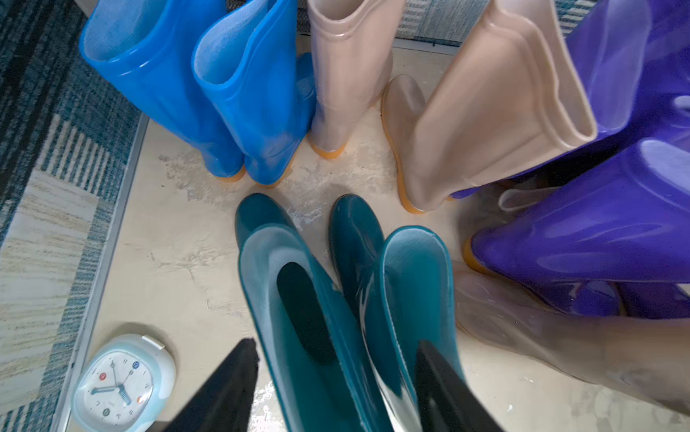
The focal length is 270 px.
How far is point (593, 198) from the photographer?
250 millimetres

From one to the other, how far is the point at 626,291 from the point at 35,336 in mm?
835

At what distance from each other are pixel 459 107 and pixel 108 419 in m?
0.529

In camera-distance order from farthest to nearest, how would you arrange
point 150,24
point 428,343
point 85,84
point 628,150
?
point 85,84
point 628,150
point 150,24
point 428,343

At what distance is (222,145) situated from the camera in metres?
0.321

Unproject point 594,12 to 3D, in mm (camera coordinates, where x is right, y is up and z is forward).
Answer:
(237, 181, 253)

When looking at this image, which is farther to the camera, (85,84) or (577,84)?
(85,84)

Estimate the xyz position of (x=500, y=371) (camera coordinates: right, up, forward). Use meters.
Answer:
(0.235, -0.218, 0.424)

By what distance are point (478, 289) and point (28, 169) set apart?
0.586 meters

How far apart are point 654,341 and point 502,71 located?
0.263 metres

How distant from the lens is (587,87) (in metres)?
0.221

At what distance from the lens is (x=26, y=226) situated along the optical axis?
300 millimetres

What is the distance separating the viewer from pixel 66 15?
0.316m

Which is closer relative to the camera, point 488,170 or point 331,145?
point 488,170

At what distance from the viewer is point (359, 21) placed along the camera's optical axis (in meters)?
0.210

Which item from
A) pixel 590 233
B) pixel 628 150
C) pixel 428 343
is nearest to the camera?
pixel 428 343

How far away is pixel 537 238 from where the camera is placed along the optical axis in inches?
12.95

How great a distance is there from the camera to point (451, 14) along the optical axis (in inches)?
20.36

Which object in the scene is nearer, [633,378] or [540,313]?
[633,378]

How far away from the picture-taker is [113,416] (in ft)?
1.043

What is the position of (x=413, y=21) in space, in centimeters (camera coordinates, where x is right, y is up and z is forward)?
(13.8, 37.2, 53.2)

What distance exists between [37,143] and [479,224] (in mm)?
627

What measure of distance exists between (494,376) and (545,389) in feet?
0.263
